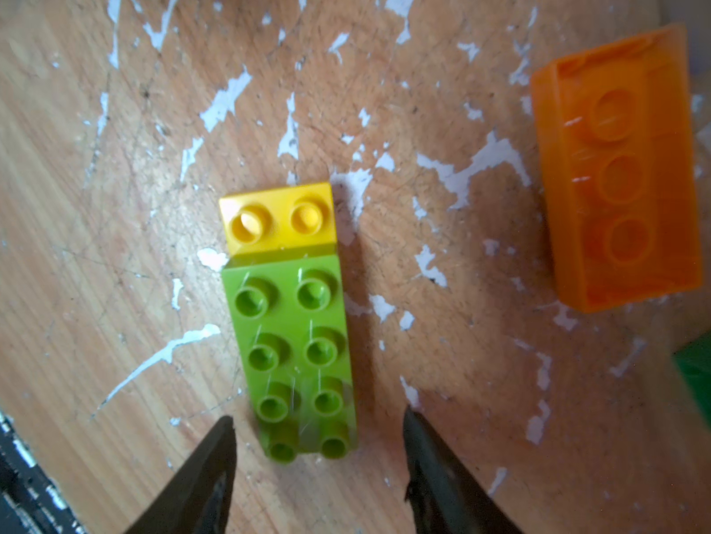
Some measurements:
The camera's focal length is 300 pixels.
Operator: depth from camera for pixel (397, 53)
In centimetres, please. Digits only.
Robot: 9.0
Operator: Find the distance between pixel (23, 392) and pixel (253, 93). In centimetres, please. Digits only.
Robot: 13.1
Operator: What's the 3D distance pixel (79, 22) to pixel (83, 464) in centimetres? Digits only.
Robot: 14.4
Operator: what depth is pixel (23, 392) at
In centimetres, please. Digits only.
Robot: 9.7
Operator: Give me the direct distance from pixel (65, 173) to pixel (397, 53). In centimetres, please. Digits only.
Robot: 11.2
